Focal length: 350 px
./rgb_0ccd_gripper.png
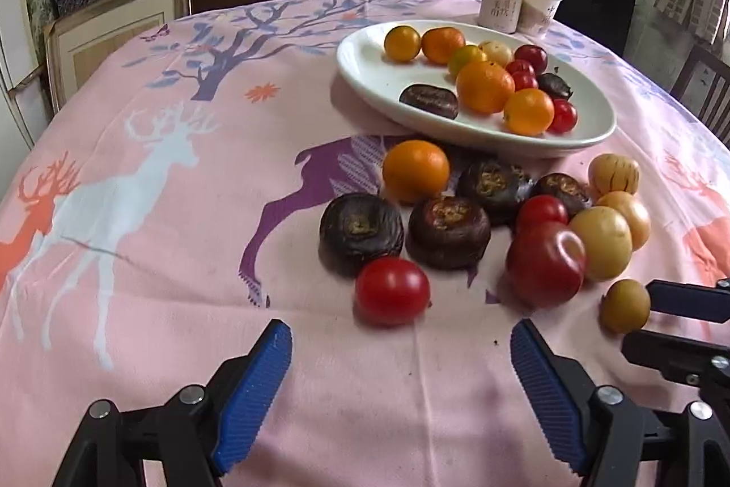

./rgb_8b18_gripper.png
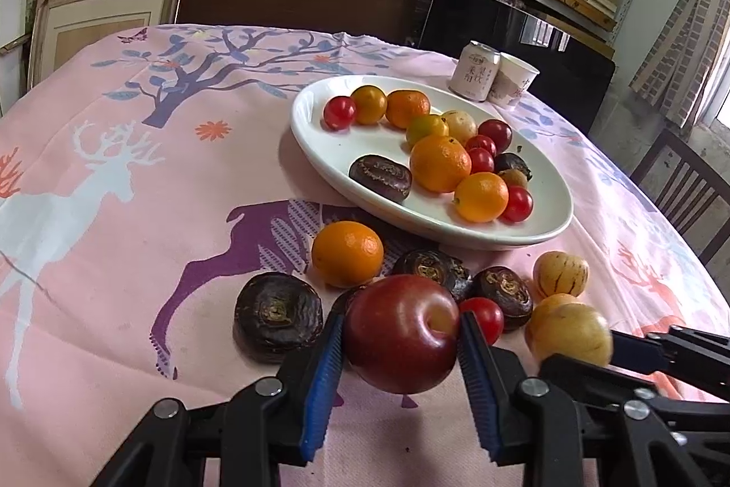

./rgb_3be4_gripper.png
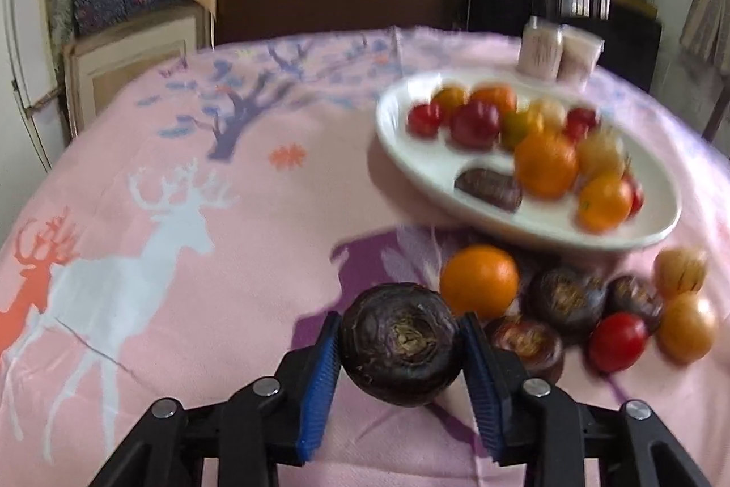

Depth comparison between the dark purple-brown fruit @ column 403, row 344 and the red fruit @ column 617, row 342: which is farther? The red fruit is further.
